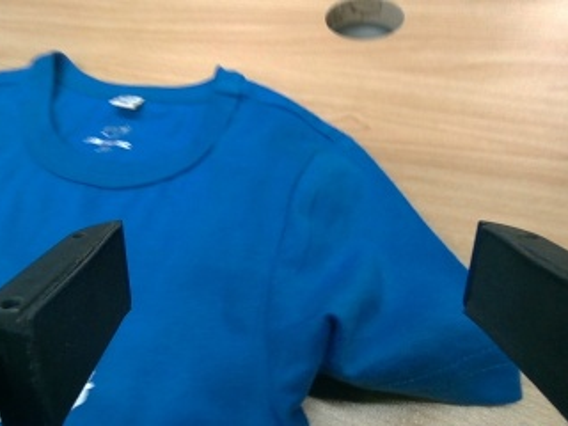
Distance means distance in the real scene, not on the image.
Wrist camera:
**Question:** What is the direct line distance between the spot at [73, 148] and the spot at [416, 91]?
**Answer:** 187mm

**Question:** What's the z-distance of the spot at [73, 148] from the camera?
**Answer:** 203mm

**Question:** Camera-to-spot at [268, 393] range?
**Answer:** 130mm

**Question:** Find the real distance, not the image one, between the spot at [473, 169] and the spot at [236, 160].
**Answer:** 109mm

